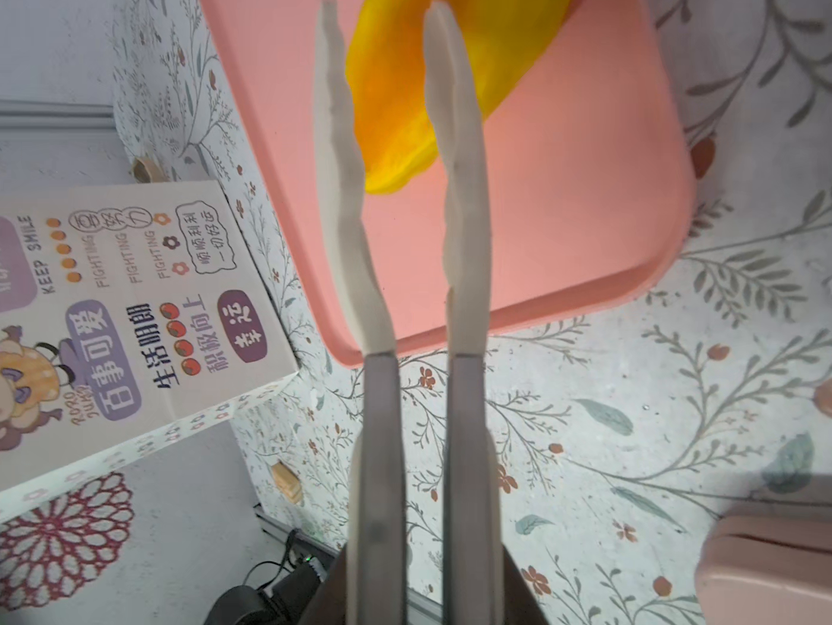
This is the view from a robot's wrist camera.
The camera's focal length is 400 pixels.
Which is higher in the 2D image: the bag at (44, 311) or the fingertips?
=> The bag at (44, 311).
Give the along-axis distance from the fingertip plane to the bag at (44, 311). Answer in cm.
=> Approx. 22.7 centimeters.
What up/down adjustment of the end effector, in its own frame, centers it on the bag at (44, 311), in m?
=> 0.036 meters down.
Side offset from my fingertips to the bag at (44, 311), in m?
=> 0.294 meters to the left.
